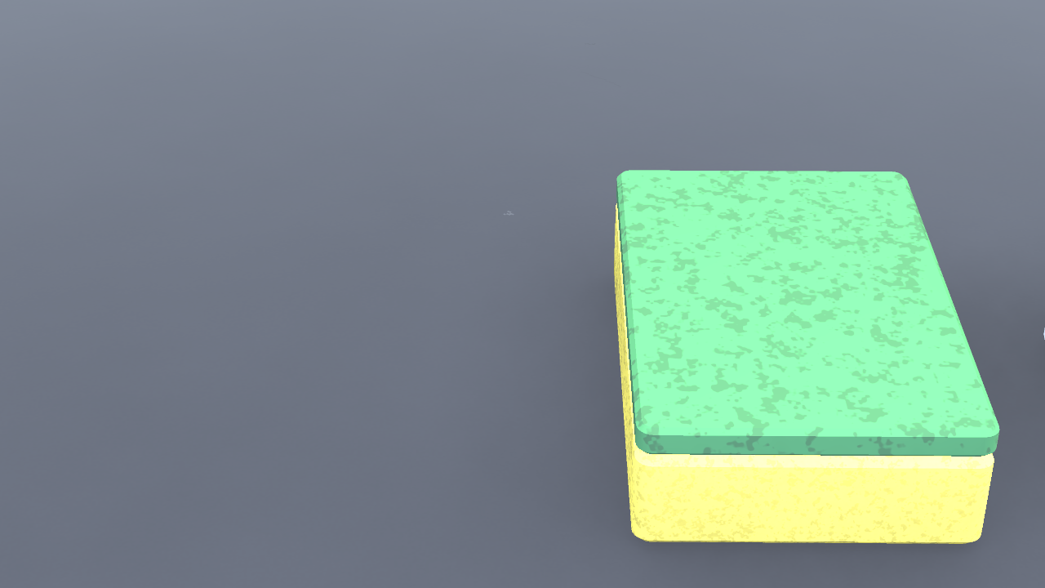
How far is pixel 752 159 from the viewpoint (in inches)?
18.19

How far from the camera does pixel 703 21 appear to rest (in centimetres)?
54.0

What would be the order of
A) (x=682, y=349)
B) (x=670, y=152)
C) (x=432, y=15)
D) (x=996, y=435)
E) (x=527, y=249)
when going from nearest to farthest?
1. (x=996, y=435)
2. (x=682, y=349)
3. (x=527, y=249)
4. (x=670, y=152)
5. (x=432, y=15)

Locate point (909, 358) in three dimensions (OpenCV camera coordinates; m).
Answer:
(0.073, 0.012, 0.334)

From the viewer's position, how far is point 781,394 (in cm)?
32.4

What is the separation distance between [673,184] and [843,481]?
96mm

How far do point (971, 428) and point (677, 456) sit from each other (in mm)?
52

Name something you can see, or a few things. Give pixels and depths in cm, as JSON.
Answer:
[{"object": "sponge", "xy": [793, 363], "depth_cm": 33.2}]

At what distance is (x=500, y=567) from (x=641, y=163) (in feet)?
0.537

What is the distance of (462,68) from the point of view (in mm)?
511

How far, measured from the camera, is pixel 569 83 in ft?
1.646

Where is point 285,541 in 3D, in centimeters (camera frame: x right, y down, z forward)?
(-4.4, 4.6, 33.0)

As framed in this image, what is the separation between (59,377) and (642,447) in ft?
0.441

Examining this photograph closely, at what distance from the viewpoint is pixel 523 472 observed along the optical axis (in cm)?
34.8

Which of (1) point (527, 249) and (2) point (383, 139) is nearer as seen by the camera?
(1) point (527, 249)

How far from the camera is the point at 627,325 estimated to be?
0.349 meters

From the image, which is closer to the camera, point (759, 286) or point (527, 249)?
point (759, 286)

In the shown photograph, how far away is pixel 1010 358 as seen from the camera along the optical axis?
1.256 feet
